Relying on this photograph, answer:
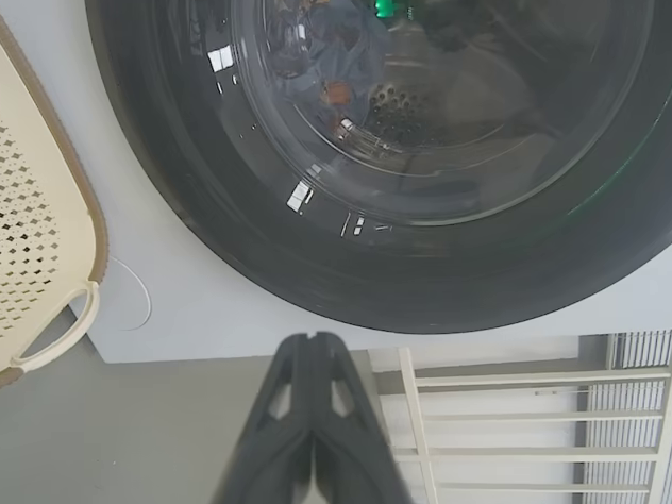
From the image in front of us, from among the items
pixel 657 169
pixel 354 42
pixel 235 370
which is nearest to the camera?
pixel 657 169

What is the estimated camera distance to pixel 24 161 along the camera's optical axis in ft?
1.48

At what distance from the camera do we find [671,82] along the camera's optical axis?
1.167 feet

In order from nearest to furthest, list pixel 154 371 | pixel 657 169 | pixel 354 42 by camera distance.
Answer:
pixel 657 169 < pixel 354 42 < pixel 154 371

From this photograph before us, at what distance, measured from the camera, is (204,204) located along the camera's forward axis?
415mm

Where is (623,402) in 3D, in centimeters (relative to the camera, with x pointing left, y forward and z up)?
(-81.4, 148.3, -42.8)

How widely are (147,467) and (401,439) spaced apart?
1154 millimetres

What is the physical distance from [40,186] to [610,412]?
61.75 inches

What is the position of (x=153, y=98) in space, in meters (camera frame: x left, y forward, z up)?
(0.136, 0.385, 0.114)

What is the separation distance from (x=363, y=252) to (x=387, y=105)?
16.9 cm

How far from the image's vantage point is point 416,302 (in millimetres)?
437

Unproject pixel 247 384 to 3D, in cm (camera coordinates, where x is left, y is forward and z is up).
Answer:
(17.5, 102.8, -26.2)

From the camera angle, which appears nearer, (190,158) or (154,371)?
(190,158)

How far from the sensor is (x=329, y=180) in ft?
1.49

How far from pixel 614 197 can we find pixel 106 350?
1.777 feet

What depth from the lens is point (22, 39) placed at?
1.355ft

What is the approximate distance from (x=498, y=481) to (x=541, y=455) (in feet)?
0.62

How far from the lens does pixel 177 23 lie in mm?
367

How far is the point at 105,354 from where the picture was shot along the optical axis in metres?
0.61

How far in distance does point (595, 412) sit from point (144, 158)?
152.6 cm

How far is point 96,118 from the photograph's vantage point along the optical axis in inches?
17.32

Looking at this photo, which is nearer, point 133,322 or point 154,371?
point 133,322

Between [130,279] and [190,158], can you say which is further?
[130,279]
